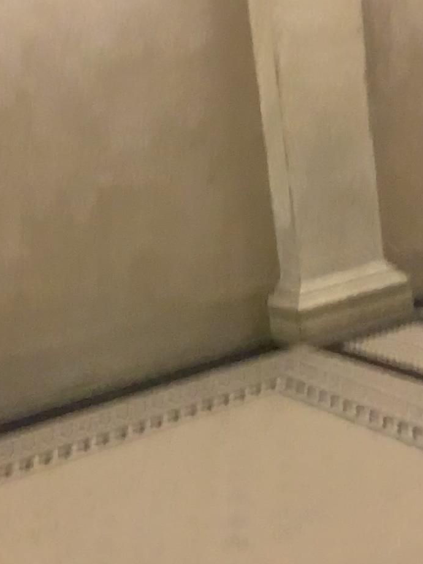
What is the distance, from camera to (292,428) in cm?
360

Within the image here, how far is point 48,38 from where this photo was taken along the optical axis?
418cm

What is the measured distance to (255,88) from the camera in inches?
185

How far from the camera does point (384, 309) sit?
16.3 ft

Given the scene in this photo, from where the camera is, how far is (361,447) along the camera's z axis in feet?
11.0

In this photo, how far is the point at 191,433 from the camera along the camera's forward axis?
3.67 m

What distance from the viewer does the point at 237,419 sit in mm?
3754

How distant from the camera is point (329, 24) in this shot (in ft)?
15.3

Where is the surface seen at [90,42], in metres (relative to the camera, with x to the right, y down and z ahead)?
(-0.54, -1.06, 4.28)

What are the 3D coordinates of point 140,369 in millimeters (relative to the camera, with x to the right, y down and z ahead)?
(-335, 412, 4642)

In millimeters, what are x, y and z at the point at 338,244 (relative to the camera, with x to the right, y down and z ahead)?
(643, -189, 4935)

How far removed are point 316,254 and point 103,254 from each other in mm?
1110

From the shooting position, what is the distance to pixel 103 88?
14.3 ft
